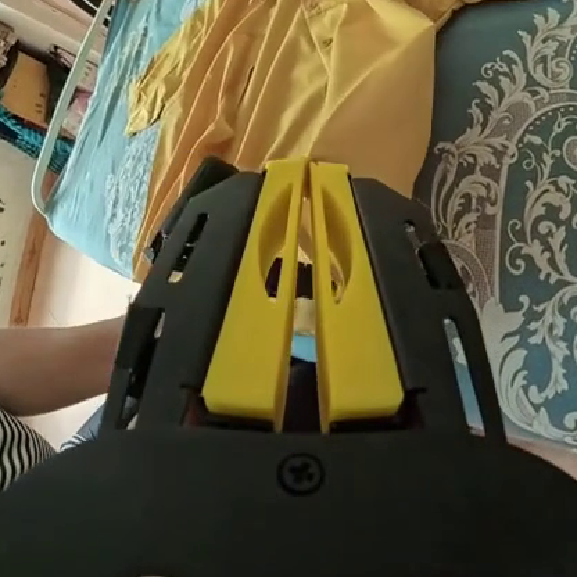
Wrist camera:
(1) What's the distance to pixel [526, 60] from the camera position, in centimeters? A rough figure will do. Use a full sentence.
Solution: Pixel [526, 60] has a depth from the camera of 31 centimeters.
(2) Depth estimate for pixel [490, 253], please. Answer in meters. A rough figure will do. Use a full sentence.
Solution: Relative to the camera, pixel [490, 253] sits at a depth of 0.34 meters.
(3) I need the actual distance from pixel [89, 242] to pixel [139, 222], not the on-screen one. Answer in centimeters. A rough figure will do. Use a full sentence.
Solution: The vector from pixel [89, 242] to pixel [139, 222] has a length of 26 centimeters.
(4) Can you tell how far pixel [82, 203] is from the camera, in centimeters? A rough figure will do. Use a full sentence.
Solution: The distance between the lens and pixel [82, 203] is 101 centimeters.
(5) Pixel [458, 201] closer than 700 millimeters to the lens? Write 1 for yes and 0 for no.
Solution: 1
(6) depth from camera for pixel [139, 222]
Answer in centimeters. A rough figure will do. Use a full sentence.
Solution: The z-distance from the camera to pixel [139, 222] is 77 centimeters.
